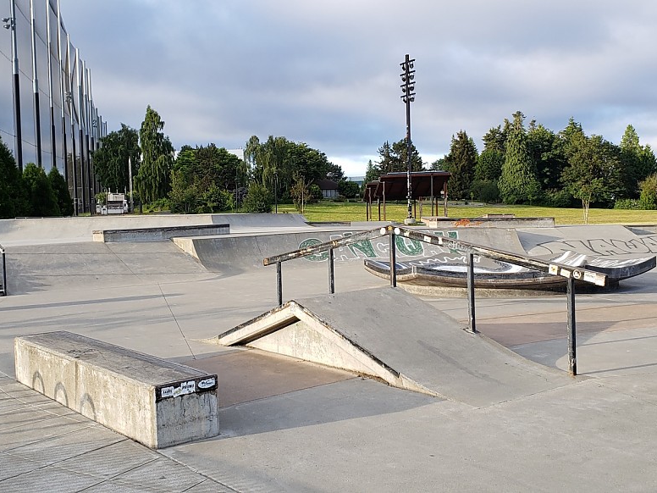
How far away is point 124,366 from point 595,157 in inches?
2641

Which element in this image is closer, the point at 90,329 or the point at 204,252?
the point at 90,329

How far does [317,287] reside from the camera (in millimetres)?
12708

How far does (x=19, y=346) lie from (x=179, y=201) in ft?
135

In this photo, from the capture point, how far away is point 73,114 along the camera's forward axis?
5577 centimetres

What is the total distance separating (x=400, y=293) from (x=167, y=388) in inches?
136

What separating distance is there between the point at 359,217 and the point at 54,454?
41647 millimetres

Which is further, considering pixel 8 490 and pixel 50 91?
pixel 50 91

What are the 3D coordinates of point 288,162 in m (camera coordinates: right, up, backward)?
(-3.43, 7.11, -54.80)

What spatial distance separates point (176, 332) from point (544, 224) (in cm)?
2286

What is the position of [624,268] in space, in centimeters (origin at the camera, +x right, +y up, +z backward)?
(506, -37, -1152)

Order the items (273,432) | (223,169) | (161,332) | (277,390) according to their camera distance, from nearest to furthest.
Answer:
(273,432) → (277,390) → (161,332) → (223,169)

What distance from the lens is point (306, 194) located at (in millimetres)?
53182

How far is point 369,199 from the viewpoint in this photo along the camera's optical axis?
112 ft

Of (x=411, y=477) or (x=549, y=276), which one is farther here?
(x=549, y=276)

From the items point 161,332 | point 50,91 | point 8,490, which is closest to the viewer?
point 8,490

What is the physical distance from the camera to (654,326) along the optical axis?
786cm

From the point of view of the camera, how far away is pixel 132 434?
3.94 metres

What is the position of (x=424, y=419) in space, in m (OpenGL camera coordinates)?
(0.63, -1.14, -4.33)

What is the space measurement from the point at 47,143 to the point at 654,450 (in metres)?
45.4

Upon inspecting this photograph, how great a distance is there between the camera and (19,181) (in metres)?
24.8

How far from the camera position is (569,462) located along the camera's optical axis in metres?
3.57

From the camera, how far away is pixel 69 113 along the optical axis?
53.2 meters
